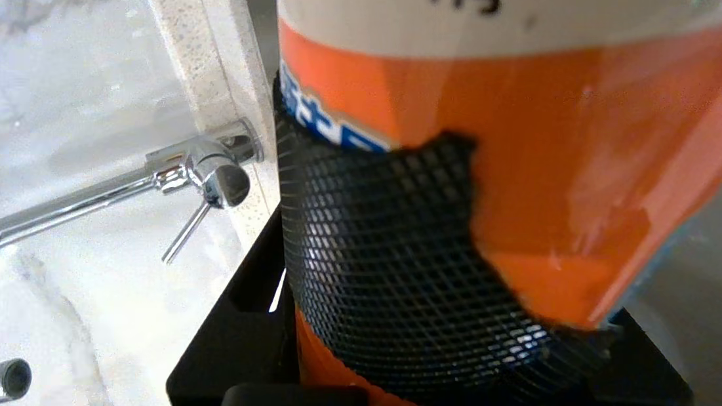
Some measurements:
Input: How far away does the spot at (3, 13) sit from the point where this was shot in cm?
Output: Around 34.0cm.
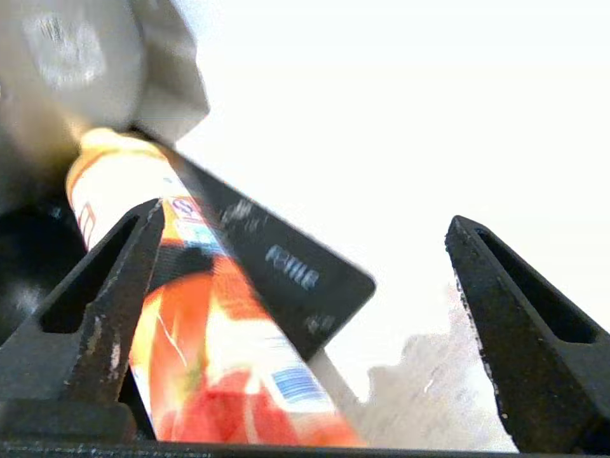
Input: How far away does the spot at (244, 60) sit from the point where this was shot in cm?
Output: Around 29.0cm.
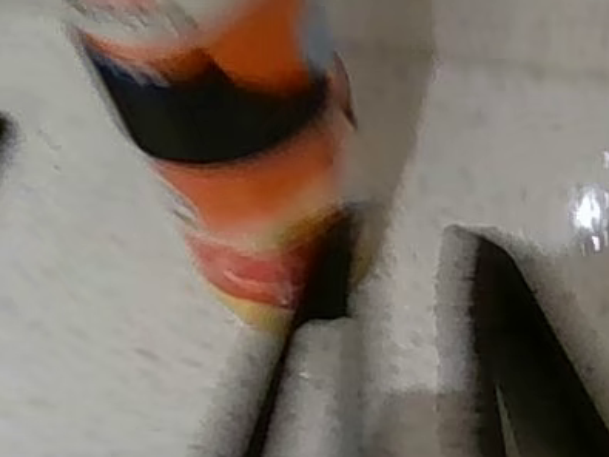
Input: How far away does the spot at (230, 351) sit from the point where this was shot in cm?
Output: Around 31.5cm.
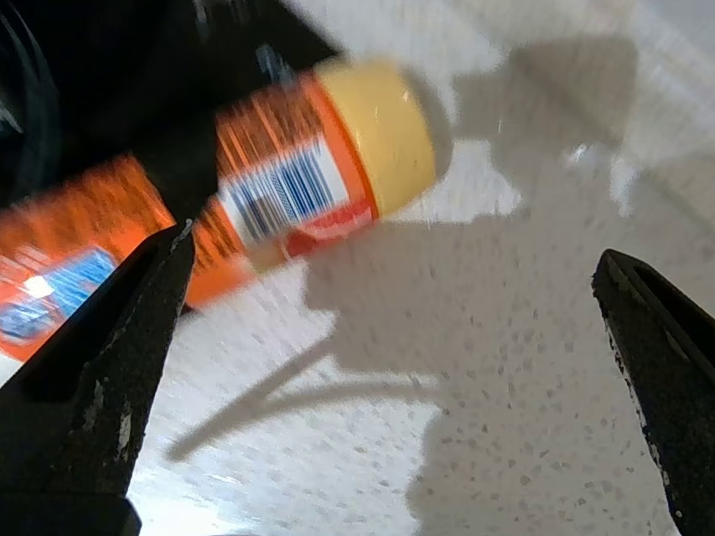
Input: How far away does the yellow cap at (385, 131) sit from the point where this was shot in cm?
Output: Around 17.1cm.
